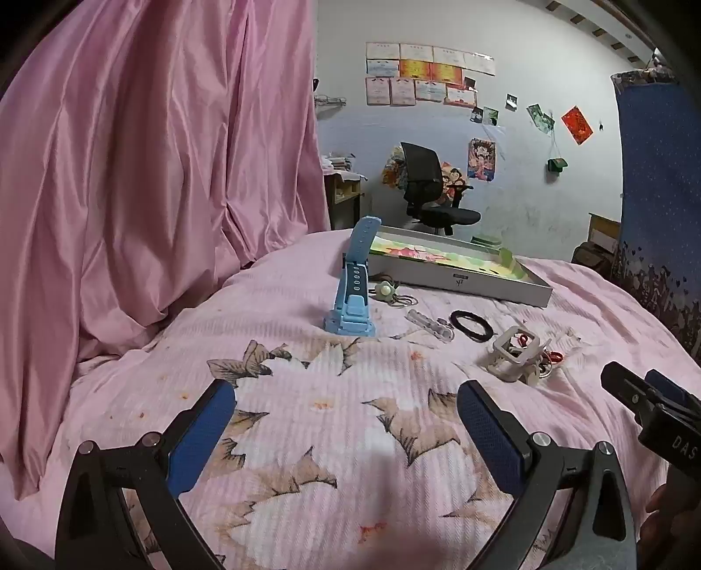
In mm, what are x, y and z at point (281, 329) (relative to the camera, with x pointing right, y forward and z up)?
(-53, 216, -19)

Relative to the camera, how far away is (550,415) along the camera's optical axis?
15.1 centimetres

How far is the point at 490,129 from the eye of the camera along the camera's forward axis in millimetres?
1676

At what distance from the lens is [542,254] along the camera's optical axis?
2035 millimetres

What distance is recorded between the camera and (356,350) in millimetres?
192

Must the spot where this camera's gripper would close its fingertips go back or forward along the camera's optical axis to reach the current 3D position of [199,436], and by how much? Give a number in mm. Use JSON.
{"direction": "back", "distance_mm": 57}

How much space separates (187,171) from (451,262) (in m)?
0.53

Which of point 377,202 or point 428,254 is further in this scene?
point 377,202

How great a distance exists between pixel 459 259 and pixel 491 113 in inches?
83.57

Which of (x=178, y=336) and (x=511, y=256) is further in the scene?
(x=511, y=256)

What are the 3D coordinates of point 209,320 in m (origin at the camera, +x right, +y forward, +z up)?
(-0.132, 0.236, -0.014)

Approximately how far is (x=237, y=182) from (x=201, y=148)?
0.36 m

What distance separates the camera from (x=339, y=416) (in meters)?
0.15

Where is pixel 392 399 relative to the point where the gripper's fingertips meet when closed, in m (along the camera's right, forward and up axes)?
(0.029, 0.030, -0.024)

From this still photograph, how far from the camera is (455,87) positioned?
5.154 ft

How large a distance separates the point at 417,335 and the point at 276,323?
12.8 cm

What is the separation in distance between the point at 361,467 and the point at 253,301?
208mm

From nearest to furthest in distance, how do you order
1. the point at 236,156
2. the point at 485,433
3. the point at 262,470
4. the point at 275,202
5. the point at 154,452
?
the point at 154,452 < the point at 485,433 < the point at 262,470 < the point at 236,156 < the point at 275,202

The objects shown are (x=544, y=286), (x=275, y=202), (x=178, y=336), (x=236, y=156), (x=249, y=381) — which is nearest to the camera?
(x=249, y=381)

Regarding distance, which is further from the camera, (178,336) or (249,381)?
(178,336)

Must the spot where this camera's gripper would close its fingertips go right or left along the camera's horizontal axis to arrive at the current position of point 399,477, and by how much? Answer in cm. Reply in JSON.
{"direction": "right", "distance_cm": 2.7}

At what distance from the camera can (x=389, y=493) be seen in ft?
0.35

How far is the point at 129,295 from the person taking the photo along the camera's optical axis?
382 millimetres

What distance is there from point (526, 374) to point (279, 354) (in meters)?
0.22

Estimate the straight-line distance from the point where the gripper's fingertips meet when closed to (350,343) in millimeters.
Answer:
65

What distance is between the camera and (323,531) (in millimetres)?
91

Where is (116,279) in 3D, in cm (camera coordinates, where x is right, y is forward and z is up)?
(-45.2, 38.5, 5.2)
